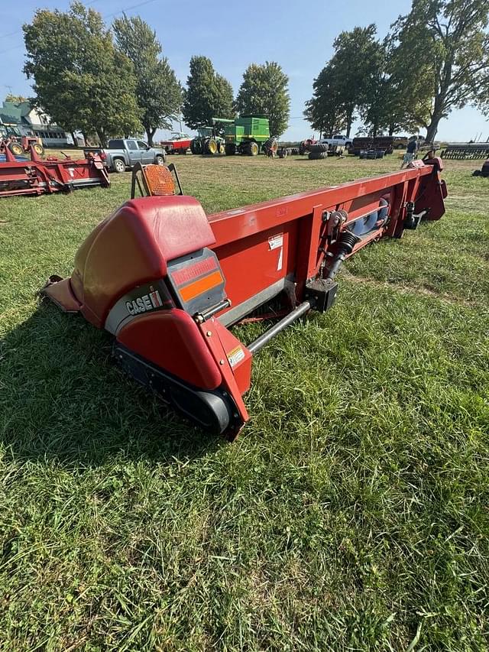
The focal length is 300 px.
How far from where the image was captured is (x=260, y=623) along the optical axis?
104 centimetres

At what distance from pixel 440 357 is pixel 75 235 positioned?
5.14m

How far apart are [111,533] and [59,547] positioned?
7.6 inches

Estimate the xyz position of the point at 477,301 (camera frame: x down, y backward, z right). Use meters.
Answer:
(-0.24, -2.92, 2.25)

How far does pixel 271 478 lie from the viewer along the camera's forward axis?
1.46 meters

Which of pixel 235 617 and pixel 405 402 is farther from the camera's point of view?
pixel 405 402

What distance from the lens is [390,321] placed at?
2590 mm

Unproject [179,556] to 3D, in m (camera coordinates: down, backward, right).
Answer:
(0.91, -1.20, -0.25)

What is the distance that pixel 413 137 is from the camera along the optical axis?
3875cm

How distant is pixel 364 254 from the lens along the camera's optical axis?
157 inches

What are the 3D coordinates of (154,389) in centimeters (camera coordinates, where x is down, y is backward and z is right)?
(33, -156, -46)

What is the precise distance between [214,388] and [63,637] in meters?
0.94

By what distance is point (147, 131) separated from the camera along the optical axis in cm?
4584

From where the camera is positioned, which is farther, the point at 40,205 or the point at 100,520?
the point at 40,205

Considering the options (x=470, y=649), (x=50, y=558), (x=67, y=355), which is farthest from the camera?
(x=67, y=355)

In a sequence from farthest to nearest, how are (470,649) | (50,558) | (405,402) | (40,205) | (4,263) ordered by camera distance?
(40,205) > (4,263) > (405,402) > (50,558) > (470,649)

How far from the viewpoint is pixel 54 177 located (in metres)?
8.30

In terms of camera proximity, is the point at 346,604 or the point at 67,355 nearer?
the point at 346,604

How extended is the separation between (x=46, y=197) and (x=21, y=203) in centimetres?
97

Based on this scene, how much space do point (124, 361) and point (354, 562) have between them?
140 centimetres

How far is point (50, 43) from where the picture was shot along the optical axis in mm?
28609

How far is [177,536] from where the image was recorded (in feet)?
4.09

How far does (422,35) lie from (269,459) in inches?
1795
